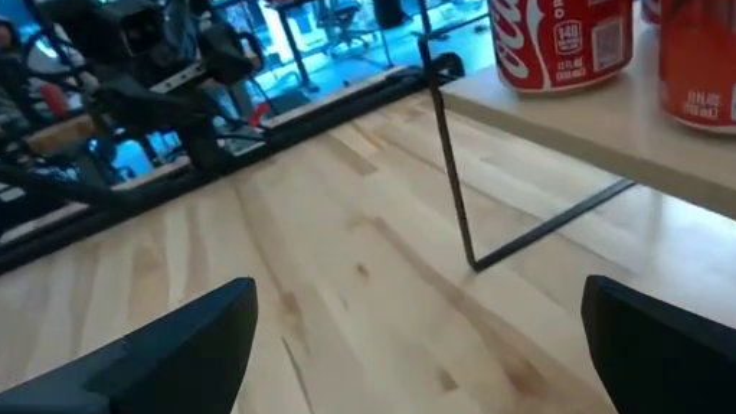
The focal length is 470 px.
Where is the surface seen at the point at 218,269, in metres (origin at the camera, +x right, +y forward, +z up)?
(-0.155, 0.492, -0.065)

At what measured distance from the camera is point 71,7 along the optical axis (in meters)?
0.499

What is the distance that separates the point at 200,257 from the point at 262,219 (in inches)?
3.15

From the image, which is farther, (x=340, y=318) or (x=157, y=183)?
(x=157, y=183)

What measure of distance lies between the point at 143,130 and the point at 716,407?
0.515 m

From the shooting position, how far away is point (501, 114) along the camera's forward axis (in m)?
0.239

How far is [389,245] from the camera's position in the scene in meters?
0.433

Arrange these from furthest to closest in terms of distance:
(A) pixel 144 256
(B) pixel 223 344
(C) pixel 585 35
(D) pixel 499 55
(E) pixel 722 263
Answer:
(A) pixel 144 256, (E) pixel 722 263, (D) pixel 499 55, (C) pixel 585 35, (B) pixel 223 344

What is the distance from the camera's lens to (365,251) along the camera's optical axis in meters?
0.436

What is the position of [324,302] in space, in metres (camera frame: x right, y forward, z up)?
(-0.036, 0.391, -0.080)

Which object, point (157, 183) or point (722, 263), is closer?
point (722, 263)

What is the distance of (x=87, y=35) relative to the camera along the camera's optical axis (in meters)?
0.512

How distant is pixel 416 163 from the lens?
0.559m

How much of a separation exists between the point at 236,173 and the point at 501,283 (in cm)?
48.5

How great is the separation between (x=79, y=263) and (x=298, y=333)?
0.399 meters

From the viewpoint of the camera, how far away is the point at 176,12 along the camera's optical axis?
1.800ft

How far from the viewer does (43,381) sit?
0.204ft

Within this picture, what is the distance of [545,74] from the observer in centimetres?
22.5

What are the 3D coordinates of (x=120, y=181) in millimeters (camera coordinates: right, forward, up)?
(-374, 724, 39)

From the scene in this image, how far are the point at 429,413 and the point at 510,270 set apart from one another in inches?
5.20

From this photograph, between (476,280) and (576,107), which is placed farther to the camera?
(476,280)

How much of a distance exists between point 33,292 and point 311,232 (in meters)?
0.365

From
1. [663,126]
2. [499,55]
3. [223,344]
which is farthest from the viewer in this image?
[499,55]
